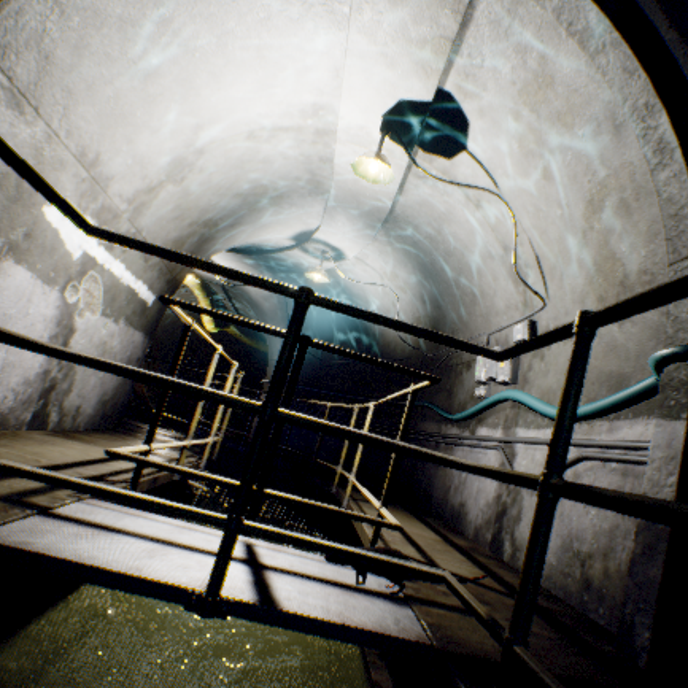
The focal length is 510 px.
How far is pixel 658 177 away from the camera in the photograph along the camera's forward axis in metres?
2.96

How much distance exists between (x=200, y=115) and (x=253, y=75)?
2.10 feet

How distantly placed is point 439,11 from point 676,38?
1.61 metres

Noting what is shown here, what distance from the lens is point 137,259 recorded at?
6.07 m

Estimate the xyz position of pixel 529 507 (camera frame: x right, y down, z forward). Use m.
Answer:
(1.69, 1.48, 4.39)

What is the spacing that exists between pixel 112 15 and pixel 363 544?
4.27m

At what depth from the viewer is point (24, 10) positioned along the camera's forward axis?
3.20 meters

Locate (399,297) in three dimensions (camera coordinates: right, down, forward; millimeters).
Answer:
(1023, -805, 9065)

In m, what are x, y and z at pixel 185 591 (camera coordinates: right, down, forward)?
(-0.60, 0.96, 1.96)

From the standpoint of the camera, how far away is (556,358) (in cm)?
462

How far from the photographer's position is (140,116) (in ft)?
15.0

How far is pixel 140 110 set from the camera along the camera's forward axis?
14.8ft

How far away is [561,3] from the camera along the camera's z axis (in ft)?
9.94

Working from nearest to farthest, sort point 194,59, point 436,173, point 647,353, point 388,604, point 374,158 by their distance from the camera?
point 388,604
point 647,353
point 194,59
point 374,158
point 436,173

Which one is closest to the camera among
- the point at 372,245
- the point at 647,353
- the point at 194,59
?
the point at 647,353

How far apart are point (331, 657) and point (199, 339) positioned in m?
18.9

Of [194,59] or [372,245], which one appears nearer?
[194,59]

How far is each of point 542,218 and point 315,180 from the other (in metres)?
3.23

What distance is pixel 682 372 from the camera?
8.64 ft

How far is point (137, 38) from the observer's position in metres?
3.91

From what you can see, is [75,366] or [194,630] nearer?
[194,630]

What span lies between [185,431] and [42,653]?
771 inches

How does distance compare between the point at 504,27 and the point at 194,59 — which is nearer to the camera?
the point at 504,27
